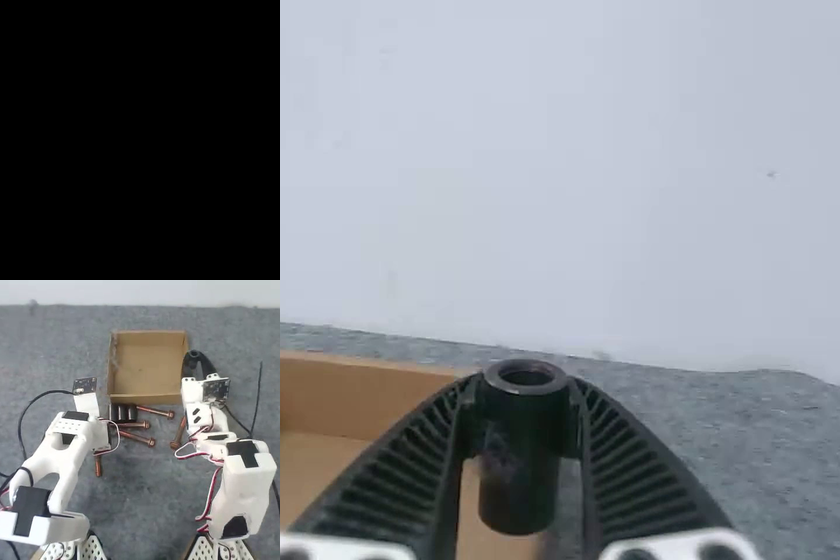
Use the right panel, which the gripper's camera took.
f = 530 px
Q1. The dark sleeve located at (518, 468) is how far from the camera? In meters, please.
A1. 0.119 meters

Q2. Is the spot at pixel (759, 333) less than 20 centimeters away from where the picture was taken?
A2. no

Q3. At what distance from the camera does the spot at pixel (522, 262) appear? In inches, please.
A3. 18.4 inches

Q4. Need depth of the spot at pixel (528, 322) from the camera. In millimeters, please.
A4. 499 millimeters

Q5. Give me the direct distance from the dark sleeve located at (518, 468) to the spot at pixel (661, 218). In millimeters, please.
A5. 348 millimeters

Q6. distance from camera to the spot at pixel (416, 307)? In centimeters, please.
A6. 50.4 centimeters

